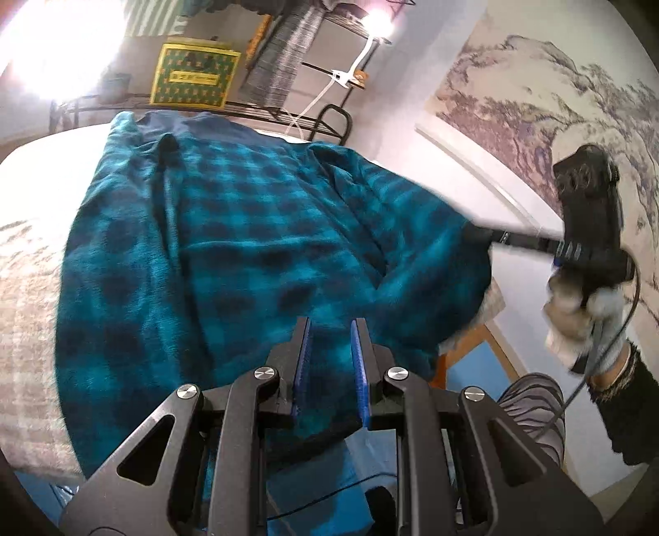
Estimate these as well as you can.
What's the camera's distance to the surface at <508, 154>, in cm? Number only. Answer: 89.9
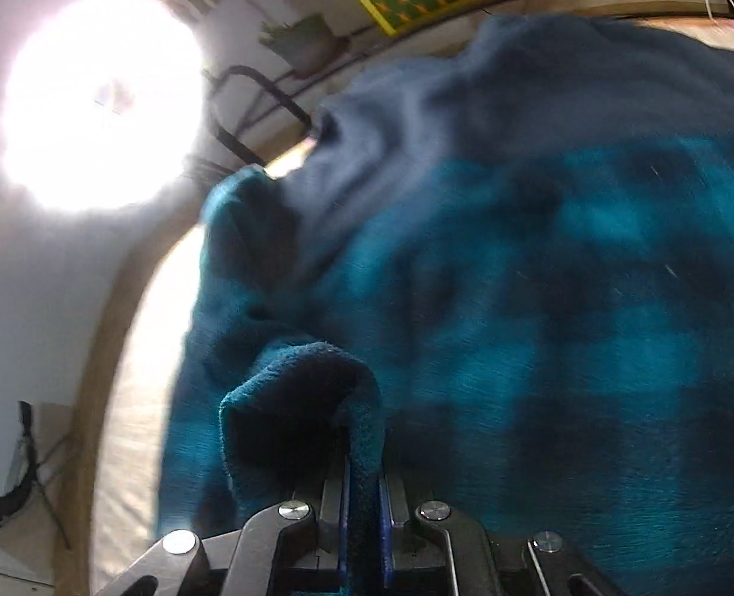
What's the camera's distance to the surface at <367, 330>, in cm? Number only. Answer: 15.8
